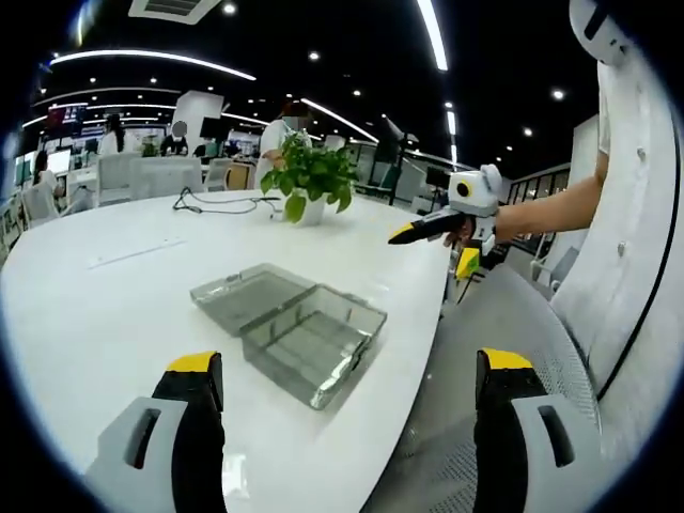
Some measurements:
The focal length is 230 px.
The 3D distance between the point at 361,289 and the point at 429,405 comes to 27.5 cm.
The point at 361,289 is at a depth of 45.4 cm.
From where the picture was taken, the point at 379,355 is about 28.6 cm away.
Looking through the camera, the point at 361,127 is about 510.1 cm away.
The point at 290,340 sits 27.6 cm from the camera.
Looking through the camera, the point at 233,417 is about 15.2 cm away.
The depth of the point at 429,405 is 21.1 cm.
